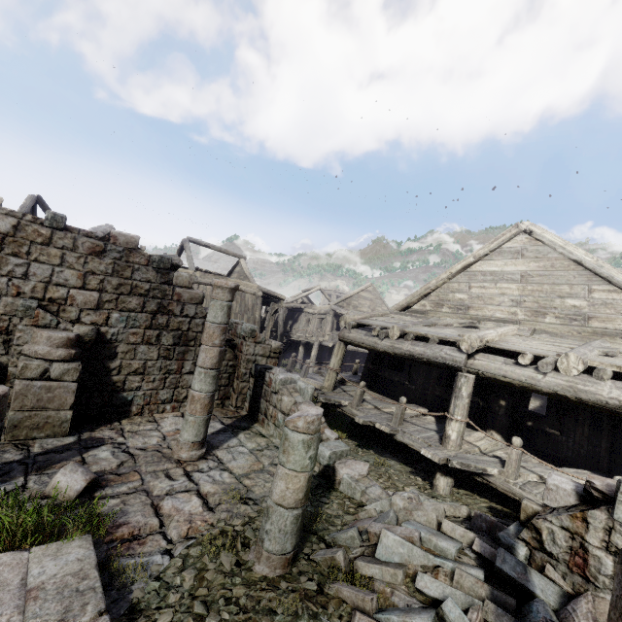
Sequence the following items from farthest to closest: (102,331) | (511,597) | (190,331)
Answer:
(190,331)
(102,331)
(511,597)

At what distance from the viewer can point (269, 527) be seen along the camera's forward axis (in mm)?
4129

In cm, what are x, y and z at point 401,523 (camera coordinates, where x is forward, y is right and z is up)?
(492, 144, -336)

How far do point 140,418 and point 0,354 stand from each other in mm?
3306

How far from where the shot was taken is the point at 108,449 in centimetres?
660

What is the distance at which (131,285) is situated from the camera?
26.3ft

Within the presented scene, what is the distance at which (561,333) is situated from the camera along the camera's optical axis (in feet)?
26.1

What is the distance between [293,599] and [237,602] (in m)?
0.64

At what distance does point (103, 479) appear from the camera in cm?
556

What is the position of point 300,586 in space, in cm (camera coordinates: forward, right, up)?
(389, -13, -345)

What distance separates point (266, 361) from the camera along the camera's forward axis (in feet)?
34.5

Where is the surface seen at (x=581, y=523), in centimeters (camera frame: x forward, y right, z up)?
(377, 328, -257)

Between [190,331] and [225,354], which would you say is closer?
[190,331]

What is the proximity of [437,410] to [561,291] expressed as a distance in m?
4.74

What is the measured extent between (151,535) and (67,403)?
12.7 feet

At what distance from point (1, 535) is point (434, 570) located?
525 cm

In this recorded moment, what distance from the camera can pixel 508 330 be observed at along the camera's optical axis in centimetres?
820

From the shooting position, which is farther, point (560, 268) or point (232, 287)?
point (560, 268)

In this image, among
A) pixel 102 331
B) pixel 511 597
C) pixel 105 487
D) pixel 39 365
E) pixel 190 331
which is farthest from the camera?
pixel 190 331

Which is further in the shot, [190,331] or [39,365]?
[190,331]

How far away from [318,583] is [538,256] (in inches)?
365

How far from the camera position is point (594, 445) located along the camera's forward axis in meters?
7.04

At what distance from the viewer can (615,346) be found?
7055 millimetres
